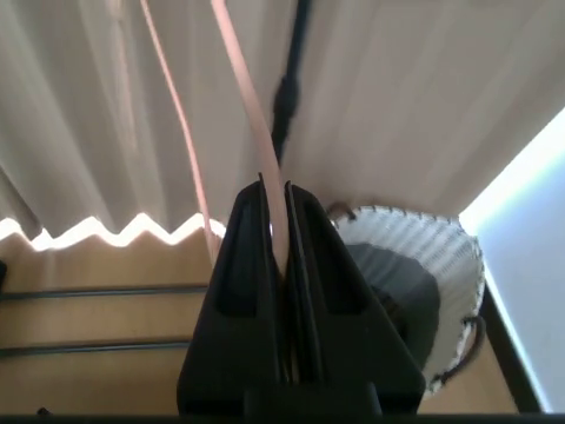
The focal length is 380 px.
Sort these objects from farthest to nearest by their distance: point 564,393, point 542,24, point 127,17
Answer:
point 564,393 > point 542,24 > point 127,17

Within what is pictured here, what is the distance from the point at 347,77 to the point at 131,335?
85.4 centimetres

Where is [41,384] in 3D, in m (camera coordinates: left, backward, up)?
(0.610, -0.910, -0.438)

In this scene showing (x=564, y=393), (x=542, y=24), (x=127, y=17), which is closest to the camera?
(x=127, y=17)

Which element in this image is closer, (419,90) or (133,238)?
(419,90)

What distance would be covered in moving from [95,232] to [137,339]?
1.176 ft

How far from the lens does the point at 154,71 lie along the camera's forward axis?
0.733 m

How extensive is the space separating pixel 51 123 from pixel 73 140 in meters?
0.061

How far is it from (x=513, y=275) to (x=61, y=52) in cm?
121.2

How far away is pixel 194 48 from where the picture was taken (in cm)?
70.5

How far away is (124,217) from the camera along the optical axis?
3.704 ft

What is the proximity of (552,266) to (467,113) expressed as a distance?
0.429 meters

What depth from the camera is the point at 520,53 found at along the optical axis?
0.865 m

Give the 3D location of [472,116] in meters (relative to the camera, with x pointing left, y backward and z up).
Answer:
(-0.475, -1.008, 0.242)

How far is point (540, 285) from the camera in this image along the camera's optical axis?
103.1cm

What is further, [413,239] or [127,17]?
[413,239]

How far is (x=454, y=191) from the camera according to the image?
1.263 meters

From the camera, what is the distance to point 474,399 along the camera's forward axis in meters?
1.126

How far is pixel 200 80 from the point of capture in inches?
30.39

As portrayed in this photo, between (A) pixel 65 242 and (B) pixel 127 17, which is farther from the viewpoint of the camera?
(A) pixel 65 242

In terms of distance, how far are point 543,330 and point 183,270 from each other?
0.972m

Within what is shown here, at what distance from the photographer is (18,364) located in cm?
92.2

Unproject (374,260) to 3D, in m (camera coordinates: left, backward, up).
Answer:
(-0.237, -1.023, -0.127)
